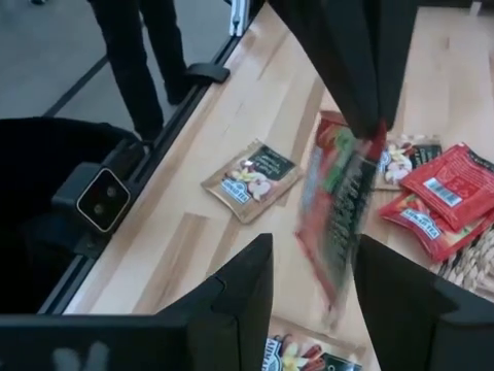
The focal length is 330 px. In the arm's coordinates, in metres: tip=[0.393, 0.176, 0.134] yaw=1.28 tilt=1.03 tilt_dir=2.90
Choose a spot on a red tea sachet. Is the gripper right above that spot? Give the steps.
Red tea sachet: at (337, 211)
Going straight down, the gripper lands at: (312, 347)
Error right in the image ≈ 0.008 m
Error up in the image ≈ 0.009 m
Image right, in the arm's axes = (cos(yaw), sin(yaw)) = (cos(1.28), sin(1.28)) = (0.287, 0.958)
Image up, in the arm's axes = (-sin(yaw), cos(yaw)) = (-0.958, 0.287)
Move = error right × image right + error up × image up = 0.008 × (0.287, 0.958) + 0.009 × (-0.958, 0.287) = (-0.006, 0.010) m
Goal = tip + move = (0.393, 0.176) + (-0.006, 0.010) = (0.387, 0.186) m
Distance to move = √((-0.006)² + 0.010²) = 0.012 m
Lined up (within 0.02 m)? 0.012 < 0.02, so yes
